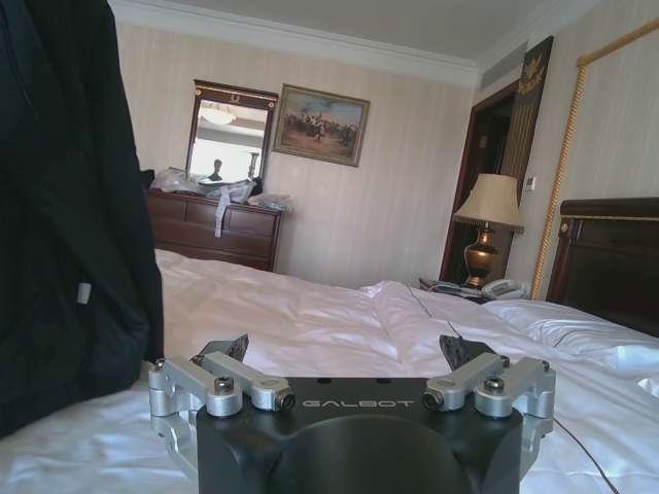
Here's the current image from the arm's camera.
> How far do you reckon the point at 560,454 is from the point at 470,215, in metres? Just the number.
2.10
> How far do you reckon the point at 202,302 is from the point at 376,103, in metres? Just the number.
3.10
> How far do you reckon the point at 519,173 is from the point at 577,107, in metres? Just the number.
0.57
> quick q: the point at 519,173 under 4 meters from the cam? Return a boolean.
True
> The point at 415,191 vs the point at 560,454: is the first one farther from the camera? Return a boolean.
True
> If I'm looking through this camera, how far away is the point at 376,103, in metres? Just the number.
3.76
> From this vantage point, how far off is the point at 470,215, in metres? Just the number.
2.51
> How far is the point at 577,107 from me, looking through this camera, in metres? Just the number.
2.22
